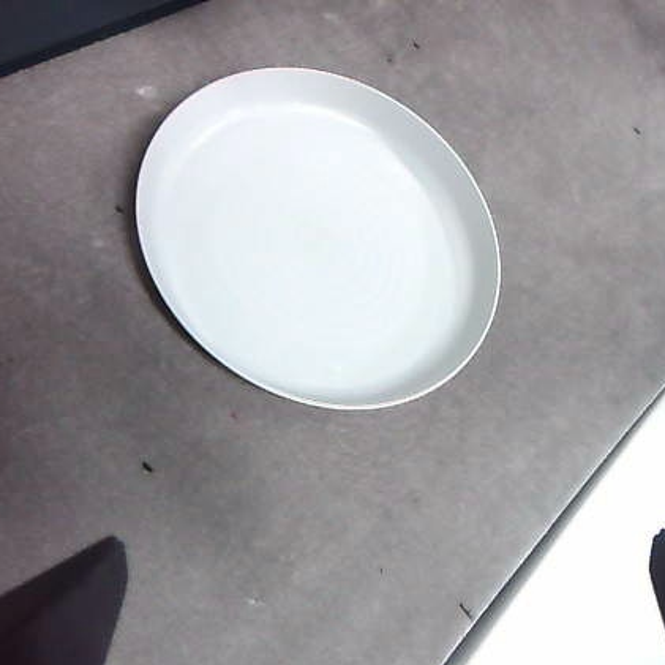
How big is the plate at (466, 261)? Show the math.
Actual size ~ 18.9 cm
Opposite edges: (152, 139), (484, 339)
Apparent size = sqrt((484 - 152)**2 + (339 - 139)**2) = 388 px
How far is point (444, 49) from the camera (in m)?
0.45
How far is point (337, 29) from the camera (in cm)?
42.4
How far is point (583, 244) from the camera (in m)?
0.45
